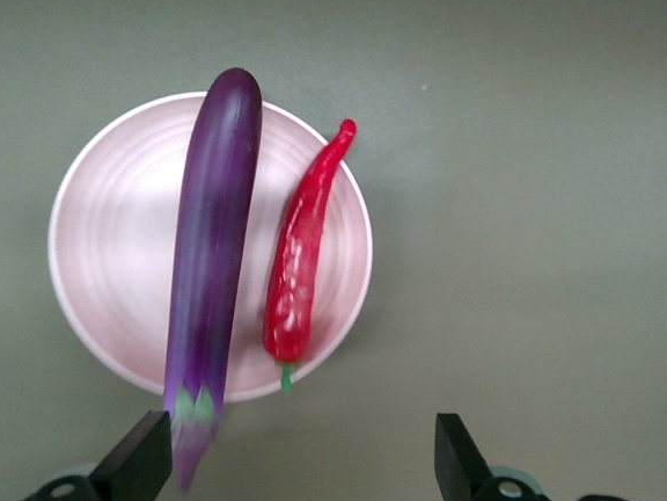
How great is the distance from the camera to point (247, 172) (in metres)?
0.248

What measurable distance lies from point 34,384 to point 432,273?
285 mm

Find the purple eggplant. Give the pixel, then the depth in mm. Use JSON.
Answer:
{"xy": [209, 270], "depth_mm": 246}

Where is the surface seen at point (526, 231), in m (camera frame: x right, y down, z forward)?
(0.146, -0.015, 0.338)

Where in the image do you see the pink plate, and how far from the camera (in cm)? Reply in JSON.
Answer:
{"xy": [110, 258], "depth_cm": 28.6}

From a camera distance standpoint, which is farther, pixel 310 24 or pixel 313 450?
pixel 313 450

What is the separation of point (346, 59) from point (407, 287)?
0.163m

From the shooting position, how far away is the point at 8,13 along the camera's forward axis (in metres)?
0.261

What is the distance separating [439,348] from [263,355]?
133mm

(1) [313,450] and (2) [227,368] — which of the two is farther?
(1) [313,450]

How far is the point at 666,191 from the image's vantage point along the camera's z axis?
0.353 metres

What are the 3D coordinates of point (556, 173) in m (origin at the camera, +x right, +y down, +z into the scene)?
(0.167, -0.058, 0.334)

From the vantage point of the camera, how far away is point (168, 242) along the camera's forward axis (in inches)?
11.56

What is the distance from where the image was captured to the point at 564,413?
1.215ft

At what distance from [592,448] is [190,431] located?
1.094 feet

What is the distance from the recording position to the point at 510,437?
0.365 m

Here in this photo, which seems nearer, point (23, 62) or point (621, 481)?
point (23, 62)

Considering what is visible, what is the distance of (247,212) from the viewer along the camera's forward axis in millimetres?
259

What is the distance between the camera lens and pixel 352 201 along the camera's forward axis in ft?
0.951

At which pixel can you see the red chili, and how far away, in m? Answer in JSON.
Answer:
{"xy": [300, 270], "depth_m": 0.279}
